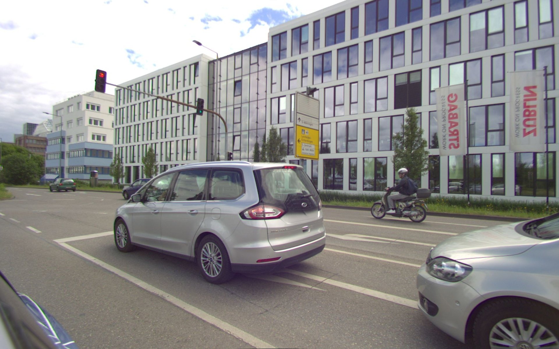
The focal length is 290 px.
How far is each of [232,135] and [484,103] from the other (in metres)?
27.3

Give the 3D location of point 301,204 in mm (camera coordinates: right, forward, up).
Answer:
(360, 4013, -423)

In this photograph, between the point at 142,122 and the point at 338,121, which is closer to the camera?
the point at 338,121

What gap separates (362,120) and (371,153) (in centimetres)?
309

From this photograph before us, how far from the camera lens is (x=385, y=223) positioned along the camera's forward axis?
355 inches

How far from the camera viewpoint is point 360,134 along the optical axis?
88.0 ft

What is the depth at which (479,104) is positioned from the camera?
2158cm

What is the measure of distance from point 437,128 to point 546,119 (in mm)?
4800

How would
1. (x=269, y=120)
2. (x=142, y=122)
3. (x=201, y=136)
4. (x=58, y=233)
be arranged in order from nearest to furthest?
(x=58, y=233) → (x=269, y=120) → (x=201, y=136) → (x=142, y=122)

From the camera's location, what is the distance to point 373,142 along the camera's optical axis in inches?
1024

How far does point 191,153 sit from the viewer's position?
41.1 meters

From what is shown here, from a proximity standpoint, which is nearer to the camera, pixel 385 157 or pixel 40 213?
pixel 40 213

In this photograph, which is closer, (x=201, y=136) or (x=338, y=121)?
(x=338, y=121)

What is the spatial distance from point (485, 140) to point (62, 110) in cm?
8932

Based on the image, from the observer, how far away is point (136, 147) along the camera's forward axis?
49757 millimetres

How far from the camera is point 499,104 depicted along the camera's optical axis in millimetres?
20989

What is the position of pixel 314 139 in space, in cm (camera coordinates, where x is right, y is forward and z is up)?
(229, 1671, 190)

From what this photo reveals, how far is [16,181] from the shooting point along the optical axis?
177 ft

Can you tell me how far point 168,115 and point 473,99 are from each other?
38.8 metres

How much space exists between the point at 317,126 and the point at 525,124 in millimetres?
10490

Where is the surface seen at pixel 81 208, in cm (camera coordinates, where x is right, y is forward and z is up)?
(-951, 1423, -168)

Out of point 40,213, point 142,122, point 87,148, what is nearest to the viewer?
point 40,213

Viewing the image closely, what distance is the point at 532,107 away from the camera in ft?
47.9
